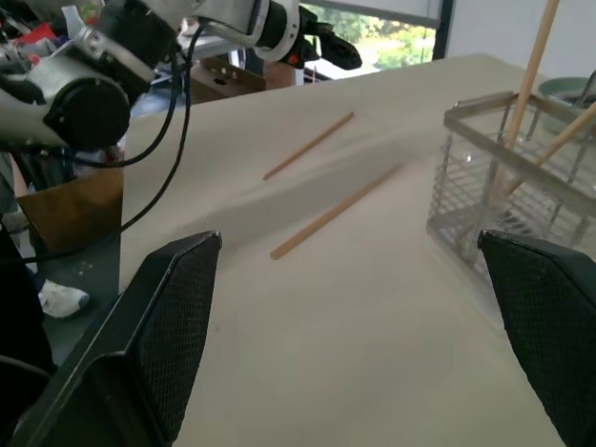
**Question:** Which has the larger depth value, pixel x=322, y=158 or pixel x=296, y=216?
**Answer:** pixel x=322, y=158

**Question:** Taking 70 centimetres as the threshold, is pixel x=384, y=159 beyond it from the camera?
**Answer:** nope

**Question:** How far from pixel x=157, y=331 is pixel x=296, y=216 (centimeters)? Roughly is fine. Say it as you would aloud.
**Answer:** thirty-six centimetres

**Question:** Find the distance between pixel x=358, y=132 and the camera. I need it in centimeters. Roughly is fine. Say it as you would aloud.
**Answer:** fifty-seven centimetres

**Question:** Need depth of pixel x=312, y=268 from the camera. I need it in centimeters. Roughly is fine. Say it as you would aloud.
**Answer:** thirty-six centimetres

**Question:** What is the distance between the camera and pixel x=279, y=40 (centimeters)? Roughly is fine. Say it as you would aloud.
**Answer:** forty centimetres

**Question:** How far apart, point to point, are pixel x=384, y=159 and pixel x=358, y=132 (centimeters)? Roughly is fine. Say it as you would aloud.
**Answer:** nine centimetres

